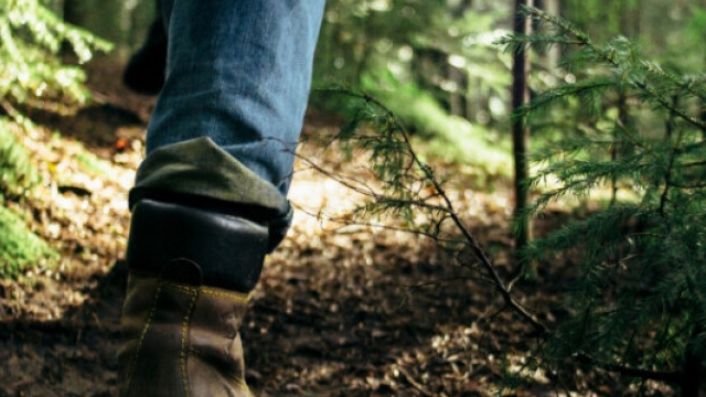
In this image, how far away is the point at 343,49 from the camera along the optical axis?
801 cm

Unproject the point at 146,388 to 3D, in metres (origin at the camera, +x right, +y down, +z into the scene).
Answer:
(-0.42, 0.39, 1.61)

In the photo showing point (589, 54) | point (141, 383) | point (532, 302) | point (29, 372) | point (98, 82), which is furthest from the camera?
point (98, 82)

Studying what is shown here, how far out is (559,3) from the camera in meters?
10.7

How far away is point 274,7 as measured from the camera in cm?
175

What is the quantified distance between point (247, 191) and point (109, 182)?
98.0 inches

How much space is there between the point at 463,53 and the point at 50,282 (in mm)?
6073

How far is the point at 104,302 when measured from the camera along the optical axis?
281cm

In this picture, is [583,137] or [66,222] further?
[66,222]

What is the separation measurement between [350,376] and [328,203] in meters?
2.11

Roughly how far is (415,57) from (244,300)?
8567mm

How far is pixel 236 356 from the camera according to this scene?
5.81 ft

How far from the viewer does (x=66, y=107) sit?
509 centimetres

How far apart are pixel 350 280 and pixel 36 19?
1621mm

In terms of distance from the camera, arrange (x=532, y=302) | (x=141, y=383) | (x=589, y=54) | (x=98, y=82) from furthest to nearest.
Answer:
1. (x=98, y=82)
2. (x=532, y=302)
3. (x=141, y=383)
4. (x=589, y=54)

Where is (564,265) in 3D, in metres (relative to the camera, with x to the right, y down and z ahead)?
(0.93, 0.30, 3.49)

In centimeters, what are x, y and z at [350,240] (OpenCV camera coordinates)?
(-1, 21, 388)

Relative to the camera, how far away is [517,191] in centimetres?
327

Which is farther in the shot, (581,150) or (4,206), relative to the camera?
(4,206)

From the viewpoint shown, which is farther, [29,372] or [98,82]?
[98,82]

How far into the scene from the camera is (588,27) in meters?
8.16

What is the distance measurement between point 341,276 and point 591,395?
4.47 feet

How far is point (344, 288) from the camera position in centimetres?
327
